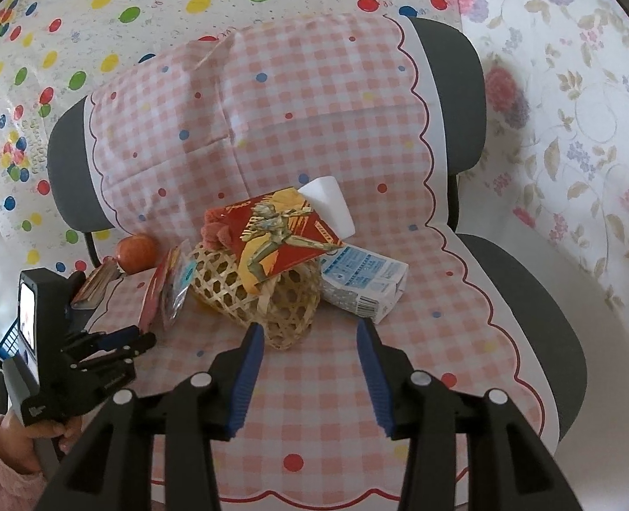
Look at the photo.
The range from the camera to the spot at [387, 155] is 359 mm.
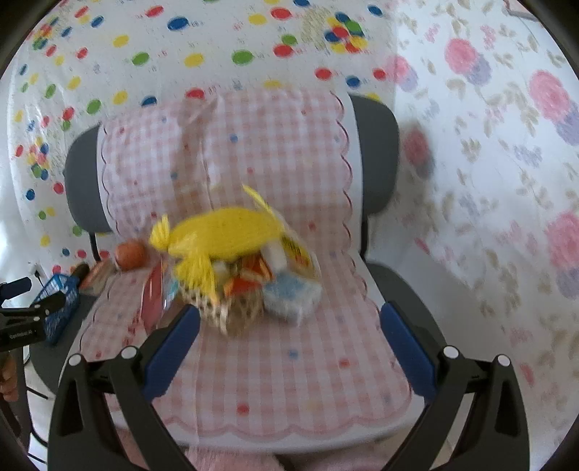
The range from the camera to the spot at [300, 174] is 411 mm.
